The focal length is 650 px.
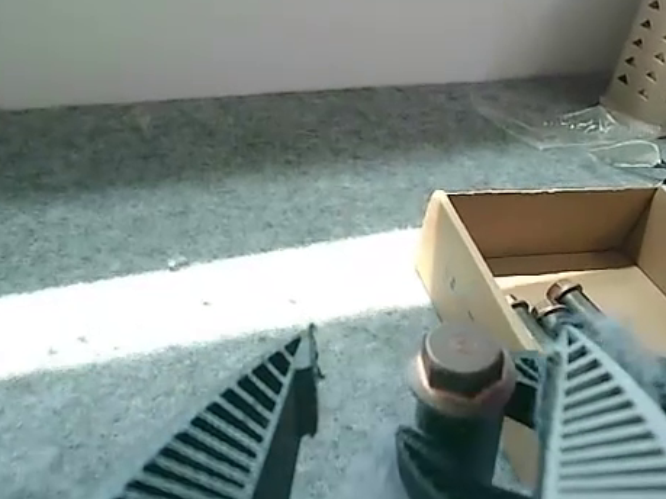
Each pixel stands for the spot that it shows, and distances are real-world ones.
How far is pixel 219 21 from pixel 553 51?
31.7 centimetres

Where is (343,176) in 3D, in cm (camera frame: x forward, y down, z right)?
(43.5, -4.9, 0.7)

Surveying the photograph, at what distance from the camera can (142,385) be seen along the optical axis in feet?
0.94

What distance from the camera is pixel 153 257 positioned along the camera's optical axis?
13.70 inches

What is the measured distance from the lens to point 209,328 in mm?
316

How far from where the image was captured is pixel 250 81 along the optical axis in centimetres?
49.5

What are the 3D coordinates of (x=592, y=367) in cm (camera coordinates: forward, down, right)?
(10.7, 1.9, 4.3)

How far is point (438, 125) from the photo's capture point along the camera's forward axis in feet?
1.68

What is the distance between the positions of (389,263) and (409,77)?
0.24m

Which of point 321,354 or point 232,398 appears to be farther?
point 321,354

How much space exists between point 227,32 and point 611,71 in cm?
39.8

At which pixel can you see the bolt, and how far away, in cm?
(465, 364), 12.3 cm

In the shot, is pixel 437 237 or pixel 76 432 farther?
pixel 437 237

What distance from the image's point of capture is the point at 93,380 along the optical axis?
11.15 inches

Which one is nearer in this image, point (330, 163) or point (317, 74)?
point (330, 163)

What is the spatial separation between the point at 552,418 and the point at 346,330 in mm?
232

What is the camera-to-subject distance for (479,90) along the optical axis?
57.0cm

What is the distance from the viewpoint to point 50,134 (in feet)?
1.38
